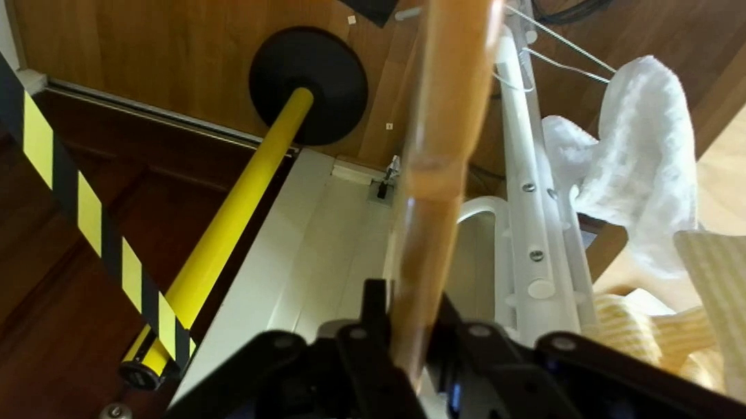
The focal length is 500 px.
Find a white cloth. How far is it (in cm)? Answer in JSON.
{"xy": [631, 170], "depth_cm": 43.5}
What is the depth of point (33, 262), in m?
1.16
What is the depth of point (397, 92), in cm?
140.5
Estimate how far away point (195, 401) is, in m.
0.10
